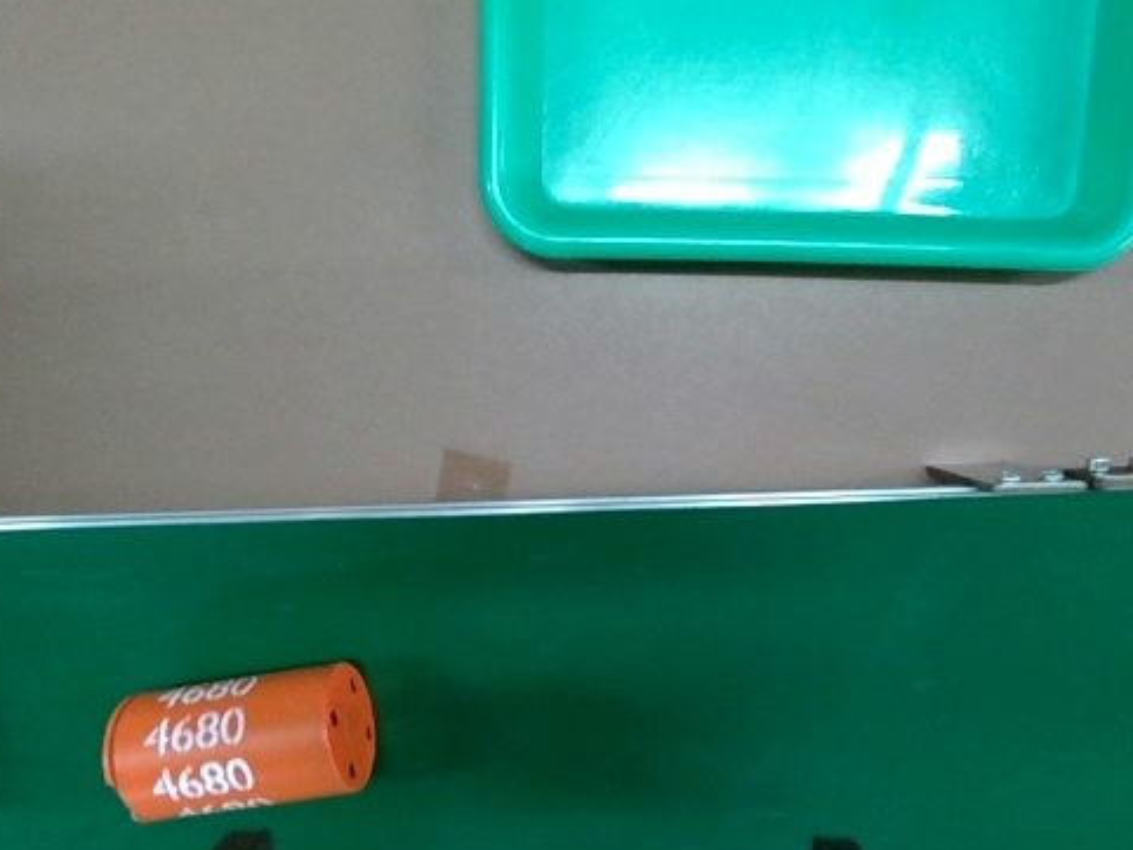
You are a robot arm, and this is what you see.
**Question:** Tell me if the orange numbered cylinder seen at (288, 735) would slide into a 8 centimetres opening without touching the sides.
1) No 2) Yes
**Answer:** 2

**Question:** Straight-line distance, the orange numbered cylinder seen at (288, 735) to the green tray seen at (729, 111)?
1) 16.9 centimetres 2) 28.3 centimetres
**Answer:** 2

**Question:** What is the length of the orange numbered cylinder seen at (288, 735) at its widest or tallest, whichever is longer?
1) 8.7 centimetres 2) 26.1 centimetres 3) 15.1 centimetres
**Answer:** 1

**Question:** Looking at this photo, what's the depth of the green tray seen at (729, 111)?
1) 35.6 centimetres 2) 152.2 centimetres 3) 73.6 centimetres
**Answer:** 1

